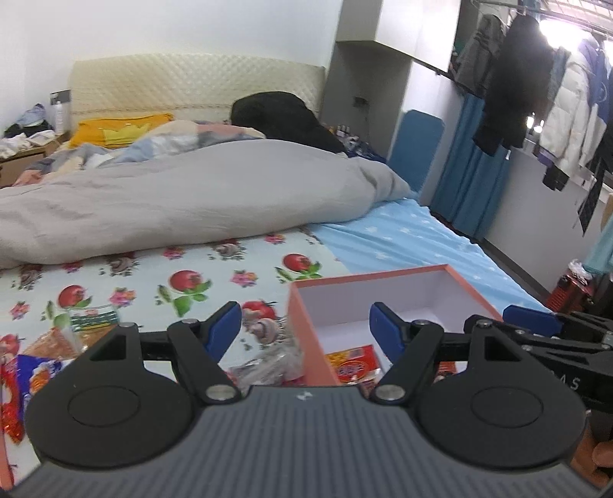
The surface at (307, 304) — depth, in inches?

18.2 inches

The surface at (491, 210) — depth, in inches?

82.3 inches

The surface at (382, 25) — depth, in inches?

54.8 inches

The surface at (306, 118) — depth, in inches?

47.8 inches

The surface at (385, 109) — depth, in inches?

77.3 inches

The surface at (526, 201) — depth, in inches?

72.1 inches

